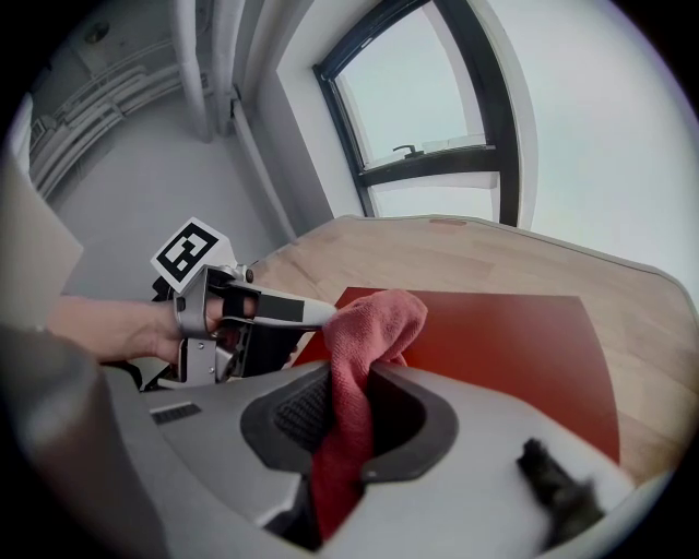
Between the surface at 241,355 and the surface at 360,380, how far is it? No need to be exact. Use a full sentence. The straight-line distance between the surface at 360,380 and the surface at 241,355 is 14 cm.
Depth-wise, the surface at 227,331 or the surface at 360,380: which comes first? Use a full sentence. Of the surface at 227,331 and the surface at 360,380, nearest the camera position is the surface at 360,380.
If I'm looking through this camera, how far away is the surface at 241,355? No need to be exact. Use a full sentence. The surface at 241,355 appears at a camera distance of 15 cm.
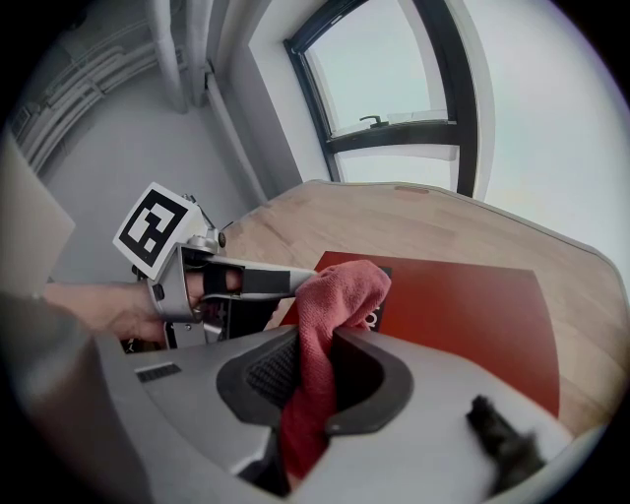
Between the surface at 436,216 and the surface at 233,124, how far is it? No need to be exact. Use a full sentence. The straight-line distance between the surface at 233,124 and the surface at 436,216 is 174 cm.
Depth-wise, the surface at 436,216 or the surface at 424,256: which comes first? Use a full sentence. Of the surface at 436,216 and the surface at 424,256, nearest the camera position is the surface at 424,256.
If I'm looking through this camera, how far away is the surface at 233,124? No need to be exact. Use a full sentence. The surface at 233,124 appears at a camera distance of 106 cm.
